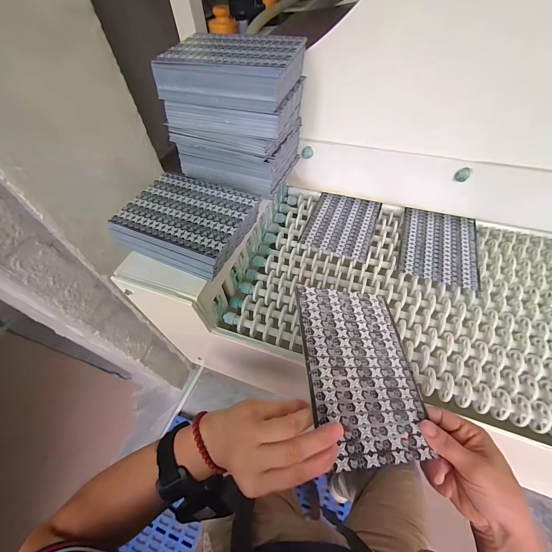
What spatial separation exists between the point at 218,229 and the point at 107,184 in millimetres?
426

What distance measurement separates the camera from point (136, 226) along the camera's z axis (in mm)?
396

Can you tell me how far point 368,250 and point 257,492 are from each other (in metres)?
0.44

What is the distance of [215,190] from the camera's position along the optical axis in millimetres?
438

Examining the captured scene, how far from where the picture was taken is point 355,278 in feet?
1.72

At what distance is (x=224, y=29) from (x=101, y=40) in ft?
1.53

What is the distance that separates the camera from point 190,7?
489 millimetres

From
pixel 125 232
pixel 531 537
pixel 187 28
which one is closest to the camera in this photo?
pixel 531 537

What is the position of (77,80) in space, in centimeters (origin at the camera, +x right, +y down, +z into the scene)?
(-38.8, -38.3, 51.3)

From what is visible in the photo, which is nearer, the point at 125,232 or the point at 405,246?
the point at 125,232

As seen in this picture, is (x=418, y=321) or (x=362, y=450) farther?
(x=418, y=321)

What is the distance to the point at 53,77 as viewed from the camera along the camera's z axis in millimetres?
478

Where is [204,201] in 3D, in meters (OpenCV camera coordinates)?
(-0.116, -0.120, 0.423)

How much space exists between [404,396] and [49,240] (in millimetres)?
699

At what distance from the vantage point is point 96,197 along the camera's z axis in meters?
0.60

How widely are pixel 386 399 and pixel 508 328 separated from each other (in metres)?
0.31

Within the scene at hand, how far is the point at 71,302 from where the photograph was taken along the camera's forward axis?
0.62 m

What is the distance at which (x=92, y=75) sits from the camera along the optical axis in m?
0.53

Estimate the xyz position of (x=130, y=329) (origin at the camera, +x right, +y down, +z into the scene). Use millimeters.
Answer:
(-463, 169, 835)

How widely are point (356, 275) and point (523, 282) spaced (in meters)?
0.30

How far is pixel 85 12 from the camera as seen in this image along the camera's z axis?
19.33 inches

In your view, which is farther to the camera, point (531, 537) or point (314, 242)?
point (314, 242)

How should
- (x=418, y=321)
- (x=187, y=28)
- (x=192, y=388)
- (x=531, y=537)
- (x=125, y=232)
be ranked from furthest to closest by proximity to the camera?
(x=192, y=388)
(x=187, y=28)
(x=418, y=321)
(x=125, y=232)
(x=531, y=537)
